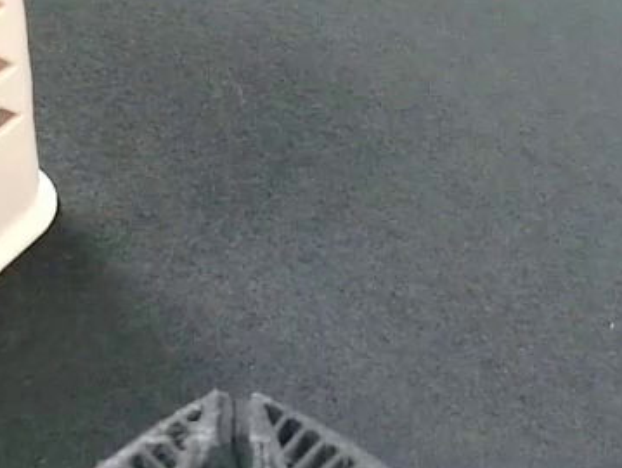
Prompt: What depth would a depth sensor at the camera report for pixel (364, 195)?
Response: 258 millimetres from the camera.

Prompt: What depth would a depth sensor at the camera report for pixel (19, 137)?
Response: 200 millimetres from the camera.

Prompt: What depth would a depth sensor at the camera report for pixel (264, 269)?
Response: 232 millimetres from the camera.

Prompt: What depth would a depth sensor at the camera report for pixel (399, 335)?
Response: 224 millimetres from the camera.

